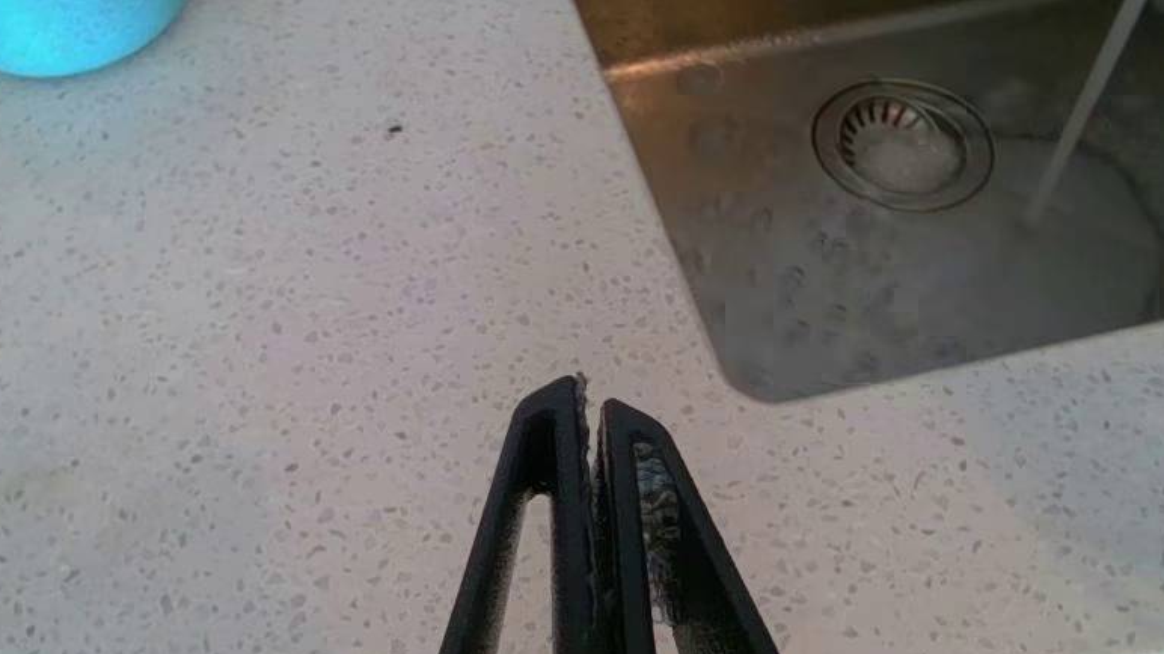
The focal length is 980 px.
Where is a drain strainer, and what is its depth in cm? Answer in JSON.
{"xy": [902, 145], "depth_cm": 67.2}
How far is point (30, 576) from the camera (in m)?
0.289
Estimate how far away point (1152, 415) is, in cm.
29.6
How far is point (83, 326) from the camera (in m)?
0.331
